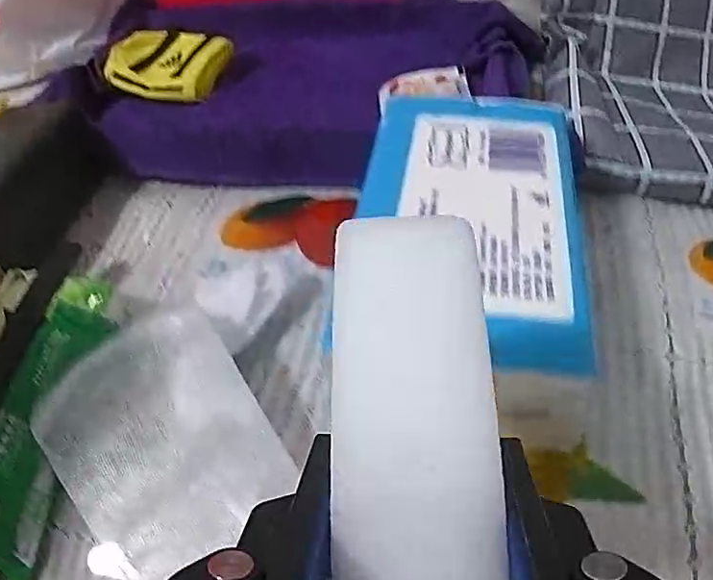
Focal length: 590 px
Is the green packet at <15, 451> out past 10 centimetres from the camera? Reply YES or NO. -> YES
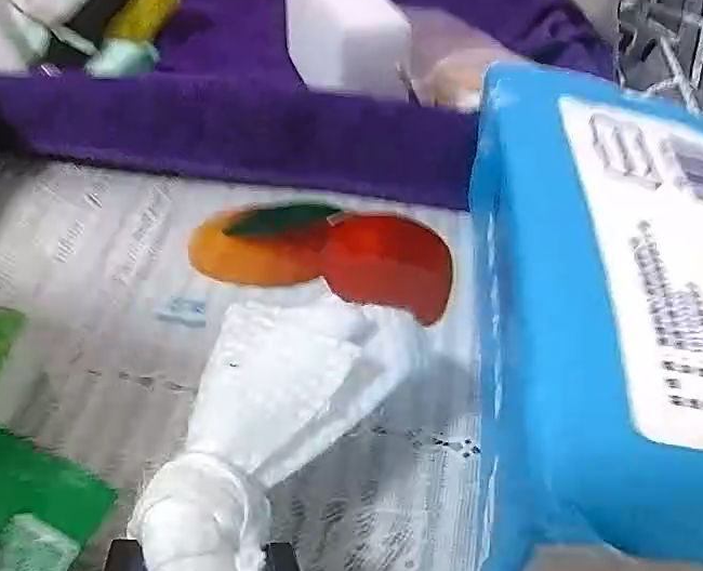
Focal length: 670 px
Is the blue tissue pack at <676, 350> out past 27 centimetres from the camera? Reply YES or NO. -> NO
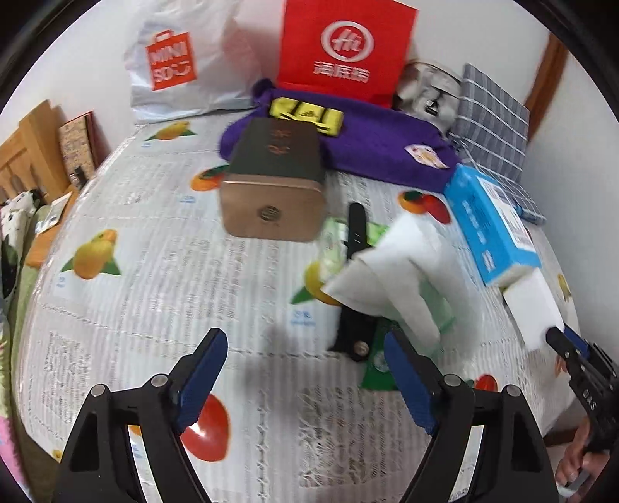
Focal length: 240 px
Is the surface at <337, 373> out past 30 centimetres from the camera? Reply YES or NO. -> NO
